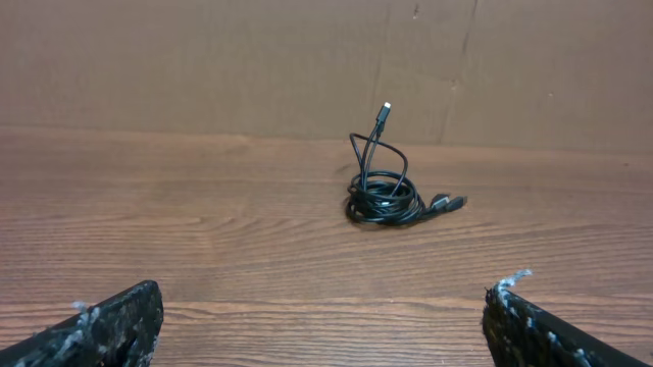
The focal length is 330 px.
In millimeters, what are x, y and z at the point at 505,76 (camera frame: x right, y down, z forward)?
(325, -196, 598)

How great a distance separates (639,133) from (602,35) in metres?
0.247

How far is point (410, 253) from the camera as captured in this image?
36.6cm

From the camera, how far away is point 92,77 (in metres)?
0.536

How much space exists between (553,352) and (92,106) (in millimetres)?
684

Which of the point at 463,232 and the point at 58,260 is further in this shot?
the point at 463,232

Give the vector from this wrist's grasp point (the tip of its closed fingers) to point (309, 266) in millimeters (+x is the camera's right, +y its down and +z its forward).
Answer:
(-17, 49, 241)

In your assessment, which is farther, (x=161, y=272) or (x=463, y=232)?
(x=463, y=232)

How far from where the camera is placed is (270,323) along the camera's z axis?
0.909 feet

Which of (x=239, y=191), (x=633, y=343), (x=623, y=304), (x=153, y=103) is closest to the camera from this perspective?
(x=633, y=343)

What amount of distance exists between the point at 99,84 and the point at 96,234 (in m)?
0.319

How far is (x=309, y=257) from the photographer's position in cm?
34.8

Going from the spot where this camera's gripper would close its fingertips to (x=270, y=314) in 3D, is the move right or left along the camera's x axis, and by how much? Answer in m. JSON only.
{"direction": "left", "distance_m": 0.047}

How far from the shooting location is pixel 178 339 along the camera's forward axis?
257 mm

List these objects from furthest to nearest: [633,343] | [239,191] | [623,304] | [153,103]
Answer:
[153,103] → [239,191] → [623,304] → [633,343]

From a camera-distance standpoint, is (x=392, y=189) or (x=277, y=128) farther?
(x=277, y=128)

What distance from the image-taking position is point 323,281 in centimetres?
32.1

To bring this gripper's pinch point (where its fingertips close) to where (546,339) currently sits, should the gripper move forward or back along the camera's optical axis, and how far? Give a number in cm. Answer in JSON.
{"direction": "back", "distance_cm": 2.5}

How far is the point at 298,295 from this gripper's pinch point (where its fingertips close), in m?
0.221

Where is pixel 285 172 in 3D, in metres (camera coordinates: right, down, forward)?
(-0.063, -0.018, 0.500)

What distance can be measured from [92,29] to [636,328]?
771mm

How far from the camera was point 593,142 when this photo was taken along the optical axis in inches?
26.76

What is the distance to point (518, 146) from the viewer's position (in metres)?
0.670

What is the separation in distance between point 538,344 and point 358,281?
26.0 cm

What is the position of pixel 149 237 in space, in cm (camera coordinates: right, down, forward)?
(-19.0, 5.6, 35.3)

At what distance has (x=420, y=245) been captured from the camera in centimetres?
38.0

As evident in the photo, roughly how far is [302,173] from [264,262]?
0.192 m
